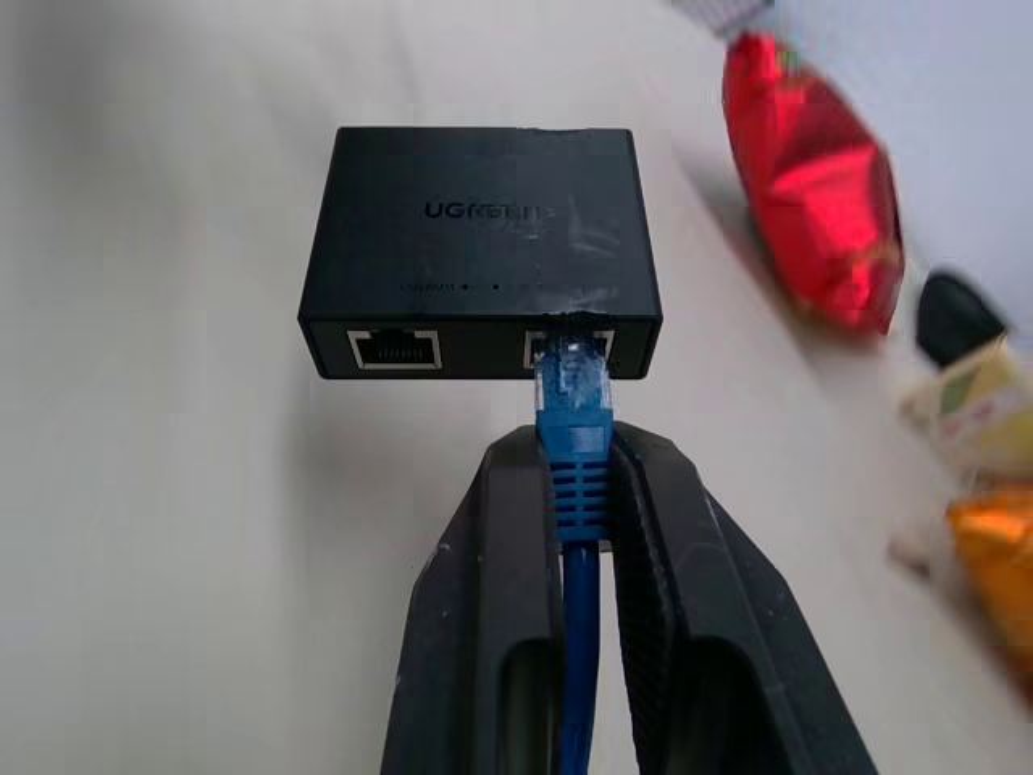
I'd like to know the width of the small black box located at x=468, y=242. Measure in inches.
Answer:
Around 2.2 in across.
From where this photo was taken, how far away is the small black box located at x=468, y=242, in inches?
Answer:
Close to 4.2 in.
